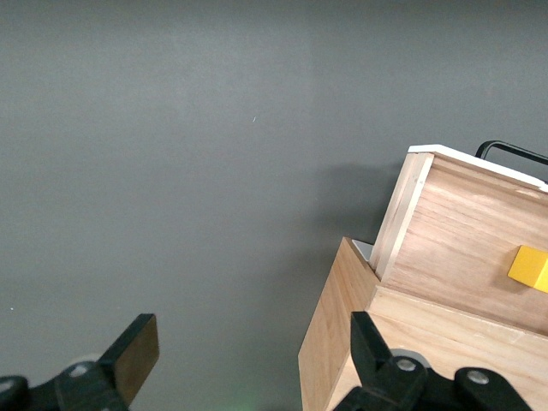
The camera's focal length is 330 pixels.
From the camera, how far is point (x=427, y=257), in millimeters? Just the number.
474
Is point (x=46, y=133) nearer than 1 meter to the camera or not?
yes
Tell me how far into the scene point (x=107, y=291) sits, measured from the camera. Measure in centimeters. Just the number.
62
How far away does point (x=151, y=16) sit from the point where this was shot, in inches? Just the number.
20
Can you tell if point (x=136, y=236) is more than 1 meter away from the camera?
no
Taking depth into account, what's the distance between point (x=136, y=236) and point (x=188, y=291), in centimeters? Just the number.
14
